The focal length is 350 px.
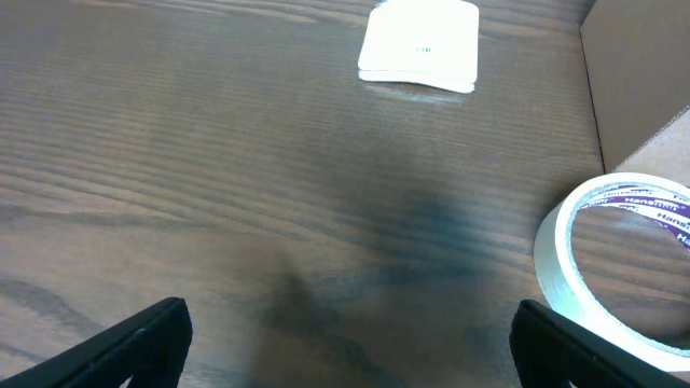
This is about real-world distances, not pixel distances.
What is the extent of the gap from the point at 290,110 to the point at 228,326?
138mm

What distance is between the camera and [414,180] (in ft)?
0.675

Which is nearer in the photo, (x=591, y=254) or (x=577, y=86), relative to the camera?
(x=591, y=254)

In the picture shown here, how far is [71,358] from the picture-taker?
0.062 m

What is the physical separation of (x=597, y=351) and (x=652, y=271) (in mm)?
154

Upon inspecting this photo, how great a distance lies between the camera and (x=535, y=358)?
0.276 feet

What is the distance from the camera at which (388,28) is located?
24.6cm

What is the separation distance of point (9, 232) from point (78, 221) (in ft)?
0.126

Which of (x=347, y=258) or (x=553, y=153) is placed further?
(x=553, y=153)

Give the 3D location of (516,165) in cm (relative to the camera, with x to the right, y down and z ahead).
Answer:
(10.1, -1.7, 20.8)

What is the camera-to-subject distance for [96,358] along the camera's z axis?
6.3 centimetres

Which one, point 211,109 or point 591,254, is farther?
point 211,109

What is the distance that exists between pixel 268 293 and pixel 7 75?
268 mm

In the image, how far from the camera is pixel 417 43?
0.238 metres

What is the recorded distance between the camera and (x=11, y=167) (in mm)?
220

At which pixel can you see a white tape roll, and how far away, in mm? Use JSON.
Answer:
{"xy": [615, 271], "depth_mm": 176}

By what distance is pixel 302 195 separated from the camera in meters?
0.203

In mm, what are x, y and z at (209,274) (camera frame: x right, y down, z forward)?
(-73, 42, 183)
